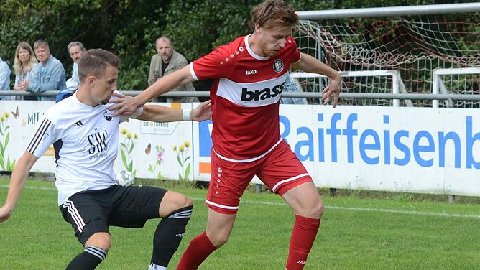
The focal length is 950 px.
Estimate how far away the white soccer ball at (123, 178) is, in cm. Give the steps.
Opposite edges: (115, 178), (134, 178)
Real size ≈ 25.1 cm
Size in pixels = 134 - 115 = 19 px
Distance = focal length × real size / size in pixels = 950 × 25.1 / 19 = 1255.0 cm
